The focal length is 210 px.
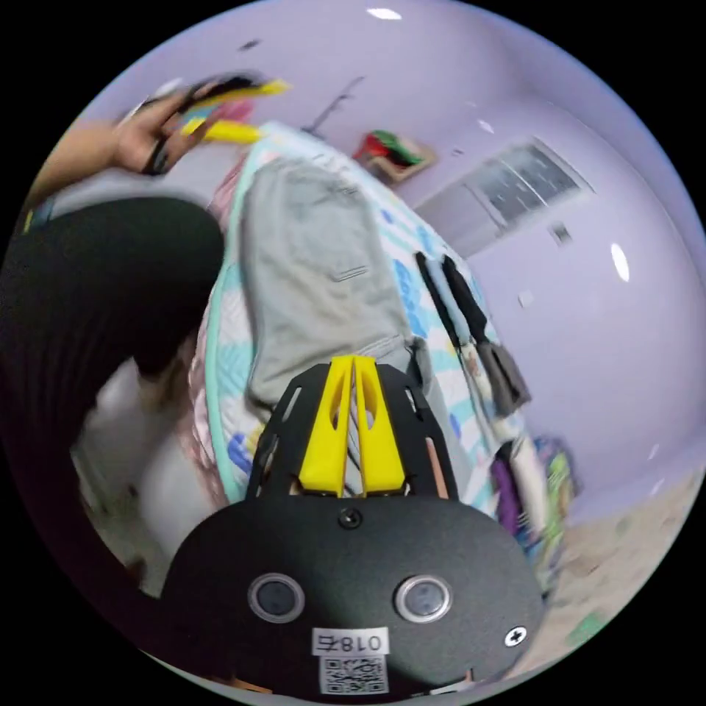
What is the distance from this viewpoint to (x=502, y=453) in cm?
48.8
